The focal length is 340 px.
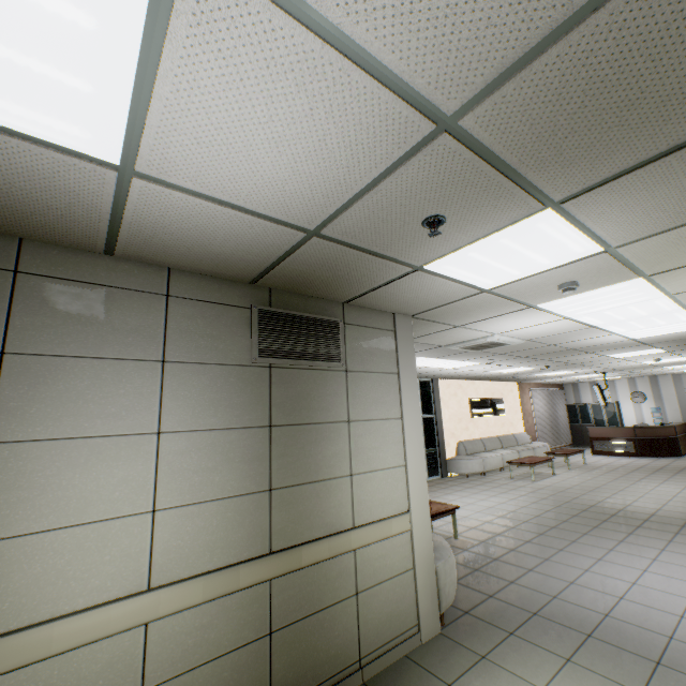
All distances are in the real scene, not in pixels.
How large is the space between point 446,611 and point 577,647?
1.21 metres

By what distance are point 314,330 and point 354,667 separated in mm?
2847

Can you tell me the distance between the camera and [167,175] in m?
1.59

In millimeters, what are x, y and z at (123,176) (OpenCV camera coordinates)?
(-1025, -779, 1604)

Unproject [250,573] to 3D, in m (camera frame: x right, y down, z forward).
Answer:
(-0.66, 1.64, 2.44)

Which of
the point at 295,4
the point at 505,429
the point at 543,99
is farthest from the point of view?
the point at 505,429

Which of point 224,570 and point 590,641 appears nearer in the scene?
point 224,570

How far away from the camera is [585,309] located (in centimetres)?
418

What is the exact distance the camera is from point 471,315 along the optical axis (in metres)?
4.22

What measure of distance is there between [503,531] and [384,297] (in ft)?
17.5

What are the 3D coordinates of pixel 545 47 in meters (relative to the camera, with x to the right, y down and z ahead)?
(0.66, -0.96, 1.12)

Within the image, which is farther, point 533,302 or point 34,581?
point 533,302

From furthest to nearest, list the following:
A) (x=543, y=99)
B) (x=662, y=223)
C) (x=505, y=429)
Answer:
(x=505, y=429), (x=662, y=223), (x=543, y=99)

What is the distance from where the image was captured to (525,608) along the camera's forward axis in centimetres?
377

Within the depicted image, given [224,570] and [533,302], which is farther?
[533,302]

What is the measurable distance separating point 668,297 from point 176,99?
5083 mm

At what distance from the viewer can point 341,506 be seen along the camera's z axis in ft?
10.0

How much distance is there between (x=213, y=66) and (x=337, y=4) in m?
0.44

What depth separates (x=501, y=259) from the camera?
2.67 metres

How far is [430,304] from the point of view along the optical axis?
3.72 m

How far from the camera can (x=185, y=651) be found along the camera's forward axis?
2168 mm

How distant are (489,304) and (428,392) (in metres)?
8.47

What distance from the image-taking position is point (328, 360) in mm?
3252
